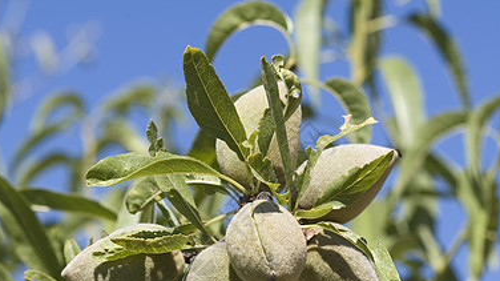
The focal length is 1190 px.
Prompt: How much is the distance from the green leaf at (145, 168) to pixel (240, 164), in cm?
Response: The distance is about 4.3cm.

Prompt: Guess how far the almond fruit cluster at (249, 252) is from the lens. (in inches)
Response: Its depth is about 14.1in.

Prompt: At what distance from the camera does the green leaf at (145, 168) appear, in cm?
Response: Estimated at 37.3cm.

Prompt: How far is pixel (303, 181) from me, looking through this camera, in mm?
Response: Estimated at 387mm.

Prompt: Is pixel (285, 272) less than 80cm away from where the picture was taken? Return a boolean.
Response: True

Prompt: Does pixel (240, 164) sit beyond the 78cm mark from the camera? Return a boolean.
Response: False

